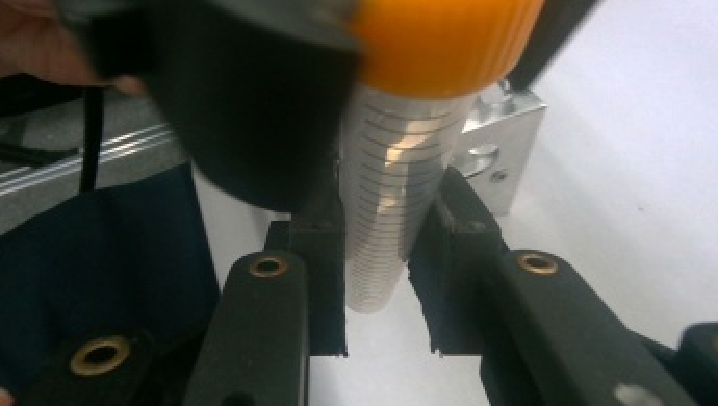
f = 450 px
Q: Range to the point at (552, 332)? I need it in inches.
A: 2.4 in.
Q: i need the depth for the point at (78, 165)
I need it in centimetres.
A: I'd say 111.3 cm.
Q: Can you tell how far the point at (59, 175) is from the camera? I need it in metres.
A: It's roughly 1.102 m from the lens.
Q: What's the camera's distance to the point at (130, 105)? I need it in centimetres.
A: Maybe 125.1 cm.
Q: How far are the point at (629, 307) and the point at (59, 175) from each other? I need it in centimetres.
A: Straight line: 125.8 cm.
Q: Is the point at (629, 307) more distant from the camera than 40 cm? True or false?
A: False.
